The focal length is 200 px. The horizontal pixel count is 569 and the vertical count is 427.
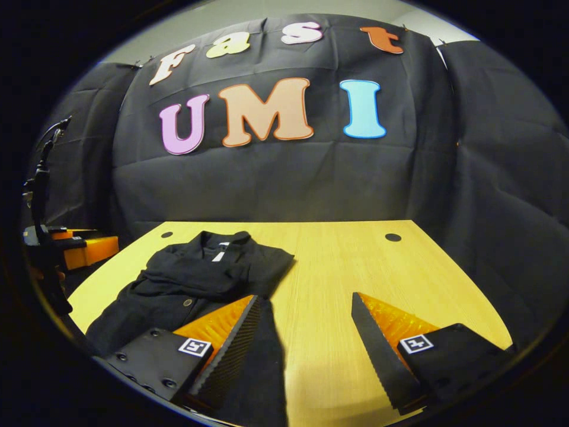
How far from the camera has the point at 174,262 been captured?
0.471 meters

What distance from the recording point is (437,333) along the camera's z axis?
54mm

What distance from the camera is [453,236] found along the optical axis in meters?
0.700

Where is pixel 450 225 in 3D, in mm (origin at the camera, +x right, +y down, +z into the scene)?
(818, 43, 714)

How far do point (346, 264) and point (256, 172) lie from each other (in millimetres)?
525

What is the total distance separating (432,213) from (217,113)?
1072 mm

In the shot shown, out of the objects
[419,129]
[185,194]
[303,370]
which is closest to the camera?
[303,370]

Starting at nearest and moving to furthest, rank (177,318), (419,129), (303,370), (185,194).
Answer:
(303,370) < (177,318) < (419,129) < (185,194)

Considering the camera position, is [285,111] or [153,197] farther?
[153,197]

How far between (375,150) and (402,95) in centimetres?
34.7

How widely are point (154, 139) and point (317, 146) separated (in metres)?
0.776

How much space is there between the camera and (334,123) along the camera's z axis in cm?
66.0

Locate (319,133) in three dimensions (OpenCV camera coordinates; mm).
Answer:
(126, -350, 680)

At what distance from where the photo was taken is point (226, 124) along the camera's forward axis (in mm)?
703

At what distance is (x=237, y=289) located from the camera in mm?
372

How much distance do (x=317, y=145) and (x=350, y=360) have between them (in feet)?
2.404

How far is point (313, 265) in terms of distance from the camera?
45.0 centimetres

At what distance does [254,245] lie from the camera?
0.555 m

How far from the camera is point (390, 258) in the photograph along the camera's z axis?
440 millimetres

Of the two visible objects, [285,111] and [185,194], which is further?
[185,194]

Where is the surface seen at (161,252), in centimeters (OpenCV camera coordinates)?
(-40.1, 12.8, 52.8)

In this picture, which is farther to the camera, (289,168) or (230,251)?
(289,168)

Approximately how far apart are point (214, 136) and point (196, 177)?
21.2 cm
